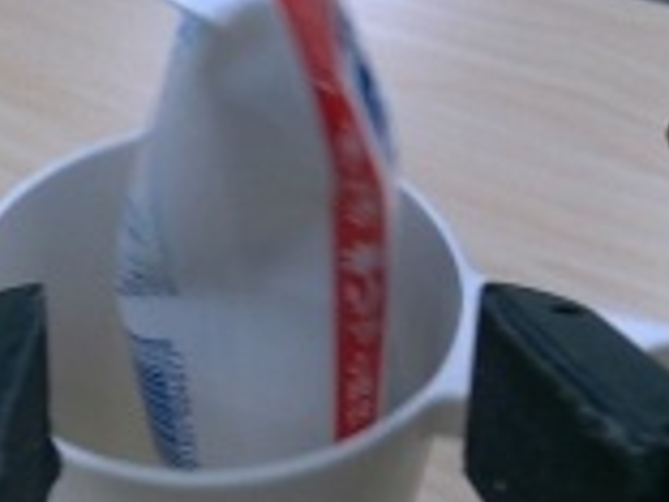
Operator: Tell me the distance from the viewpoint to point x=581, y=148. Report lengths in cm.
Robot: Around 33.6 cm
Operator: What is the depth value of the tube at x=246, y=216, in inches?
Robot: Around 5.1 in
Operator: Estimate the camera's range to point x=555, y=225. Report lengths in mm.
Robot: Around 306 mm
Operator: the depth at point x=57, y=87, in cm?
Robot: Around 34.3 cm
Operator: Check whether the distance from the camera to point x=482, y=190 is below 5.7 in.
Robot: No
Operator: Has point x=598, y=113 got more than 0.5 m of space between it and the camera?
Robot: No
